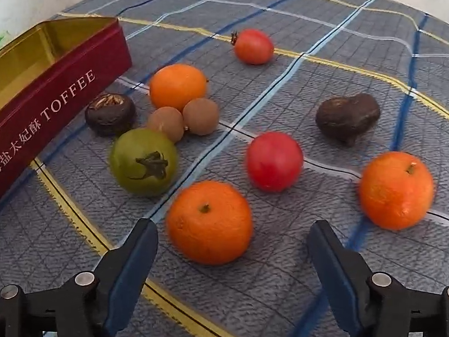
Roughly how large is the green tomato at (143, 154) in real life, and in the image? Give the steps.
Physical size ≈ 3.4 cm
Edge pixels: (133, 193), (151, 130)
Apparent size = sqrt((151 - 133)^2 + (193 - 130)^2) = 66 px
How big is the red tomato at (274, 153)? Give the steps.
Physical size ≈ 3.1 cm
Edge pixels: (274, 131), (274, 191)
Apparent size = 191 - 131 = 60 px
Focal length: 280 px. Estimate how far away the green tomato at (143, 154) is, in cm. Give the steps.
Depth = focal length * physical size / apparent size = 280 * 3.4 / 66 = 14.4 cm
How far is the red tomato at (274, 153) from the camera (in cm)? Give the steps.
Depth = focal length * physical size / apparent size = 280 * 3.1 / 60 = 14.5 cm
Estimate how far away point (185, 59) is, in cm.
25.5
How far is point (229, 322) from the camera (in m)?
0.104
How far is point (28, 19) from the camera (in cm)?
77.3
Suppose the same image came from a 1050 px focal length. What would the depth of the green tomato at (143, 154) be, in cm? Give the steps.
Depth = focal length * physical size / apparent size = 1050 * 3.4 / 66 = 54.1 cm
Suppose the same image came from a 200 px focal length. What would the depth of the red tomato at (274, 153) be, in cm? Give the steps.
Depth = focal length * physical size / apparent size = 200 * 3.1 / 60 = 10.3 cm
